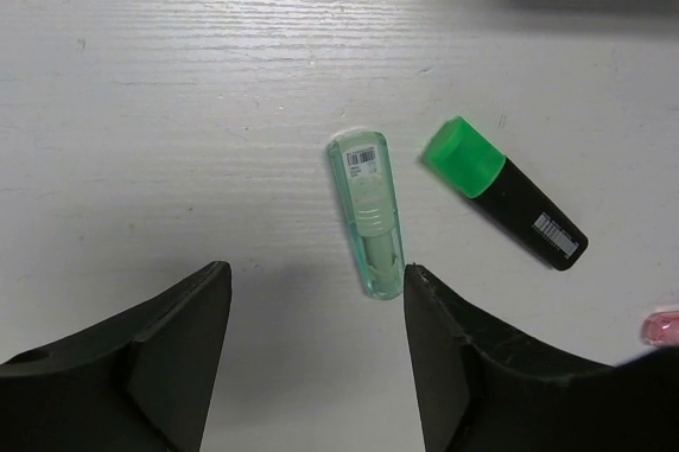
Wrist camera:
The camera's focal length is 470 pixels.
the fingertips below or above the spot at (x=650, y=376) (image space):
above
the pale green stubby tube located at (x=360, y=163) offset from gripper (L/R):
right 2 centimeters
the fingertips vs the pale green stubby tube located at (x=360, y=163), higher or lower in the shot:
lower
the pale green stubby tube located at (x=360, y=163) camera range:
21 centimeters
